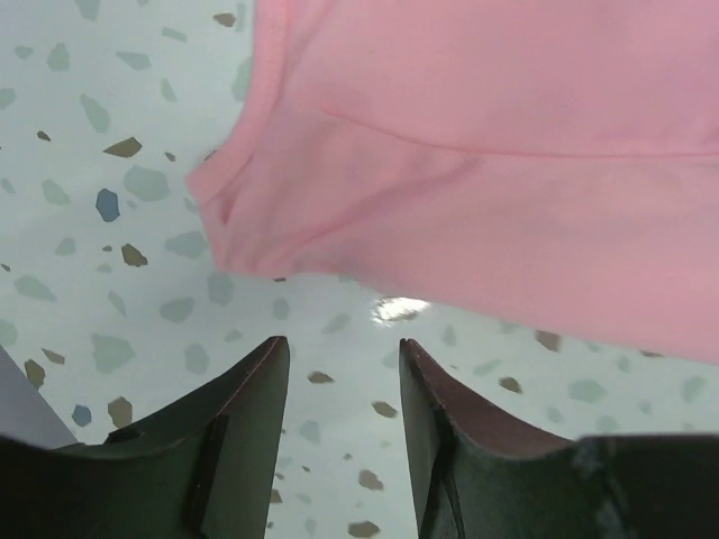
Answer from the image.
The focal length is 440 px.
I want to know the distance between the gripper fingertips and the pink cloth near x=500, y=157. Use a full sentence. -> Measured from the fingertips, the pink cloth is 10.3 cm away.
